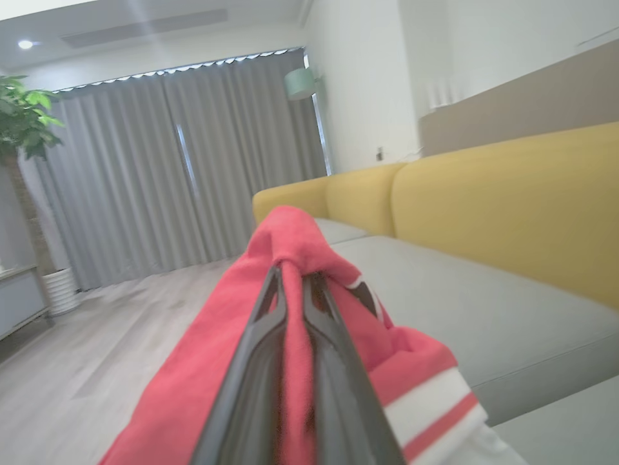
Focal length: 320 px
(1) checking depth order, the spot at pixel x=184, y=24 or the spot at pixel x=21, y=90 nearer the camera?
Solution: The spot at pixel x=21, y=90, by the look of it.
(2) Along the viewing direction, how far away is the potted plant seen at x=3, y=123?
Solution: Around 2.22 metres.
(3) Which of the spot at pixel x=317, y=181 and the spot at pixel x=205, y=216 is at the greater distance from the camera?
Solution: The spot at pixel x=205, y=216 is the farther one.
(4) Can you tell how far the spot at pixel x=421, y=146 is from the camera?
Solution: I'd say 1.78 metres.
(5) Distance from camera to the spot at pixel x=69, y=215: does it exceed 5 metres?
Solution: no
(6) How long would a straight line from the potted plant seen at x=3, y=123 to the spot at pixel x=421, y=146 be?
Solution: The distance is about 2.98 metres.
